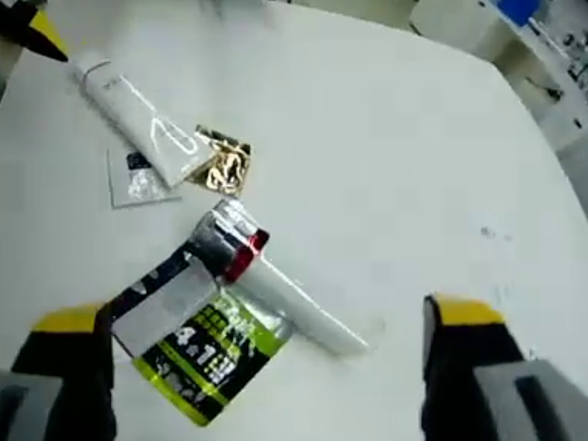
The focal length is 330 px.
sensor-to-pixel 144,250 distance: 24.2 cm
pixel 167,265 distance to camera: 24.1 cm
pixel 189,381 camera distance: 21.0 cm
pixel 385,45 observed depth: 54.7 cm
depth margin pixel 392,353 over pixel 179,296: 7.6 cm
